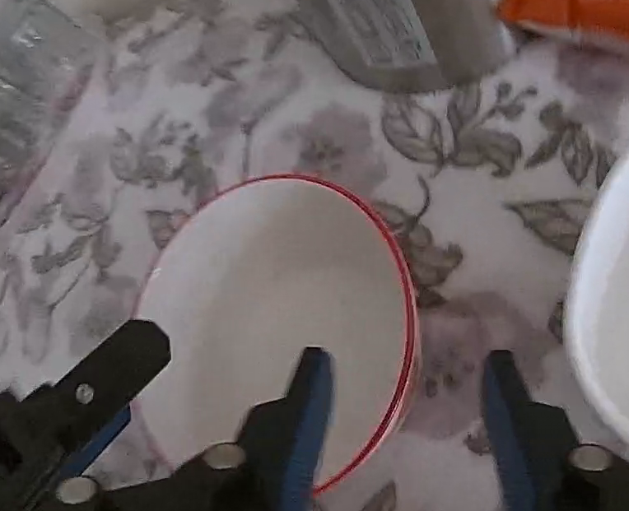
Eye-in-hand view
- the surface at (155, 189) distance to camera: 310 millimetres
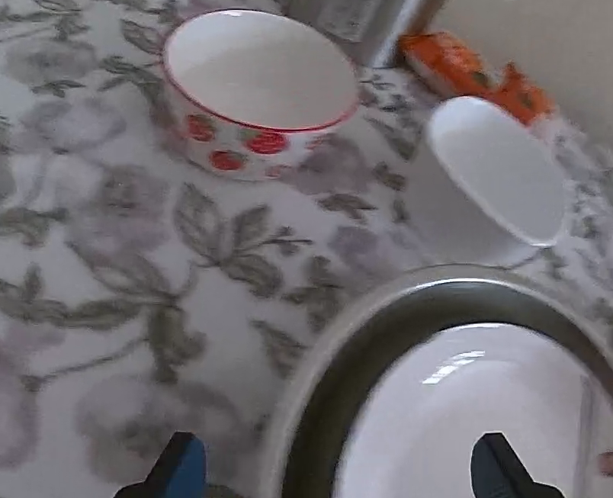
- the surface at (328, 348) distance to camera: 170 millimetres
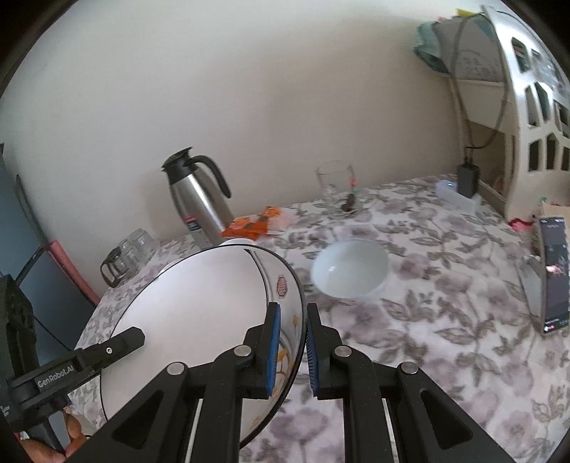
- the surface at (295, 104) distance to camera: 474 millimetres
